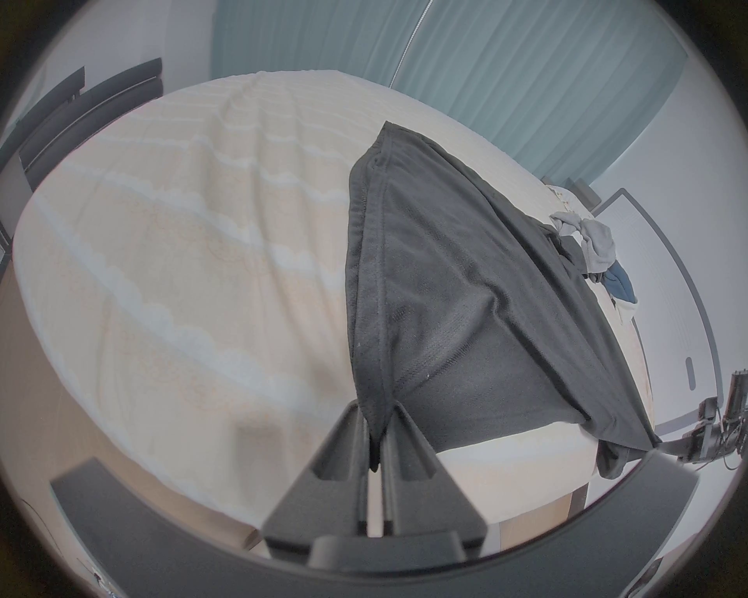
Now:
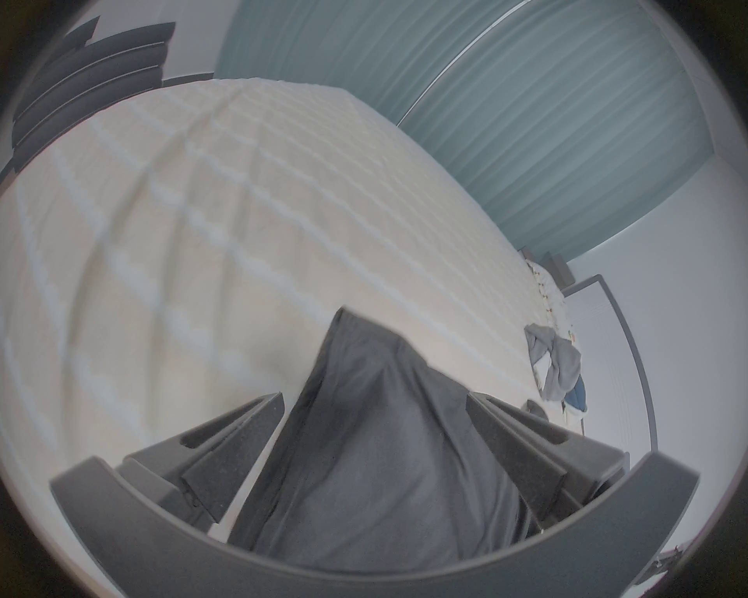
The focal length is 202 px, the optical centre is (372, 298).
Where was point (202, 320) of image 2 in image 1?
[287, 135]
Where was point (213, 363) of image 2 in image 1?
[296, 146]
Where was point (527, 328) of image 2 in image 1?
[552, 215]
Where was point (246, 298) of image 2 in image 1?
[312, 131]
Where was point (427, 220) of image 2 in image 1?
[429, 129]
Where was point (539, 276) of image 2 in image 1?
[562, 197]
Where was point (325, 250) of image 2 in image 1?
[355, 124]
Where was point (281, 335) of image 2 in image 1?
[336, 143]
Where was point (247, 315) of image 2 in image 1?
[314, 135]
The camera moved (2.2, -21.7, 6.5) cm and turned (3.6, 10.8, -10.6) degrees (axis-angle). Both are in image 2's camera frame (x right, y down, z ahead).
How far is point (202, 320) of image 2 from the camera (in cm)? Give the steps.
Same point in image 1: (287, 135)
Lens distortion: too large to triangulate
Depth ≈ 11.8 cm
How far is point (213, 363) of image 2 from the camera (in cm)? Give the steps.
Same point in image 1: (296, 146)
Lens distortion: too large to triangulate
Depth ≈ 11.2 cm
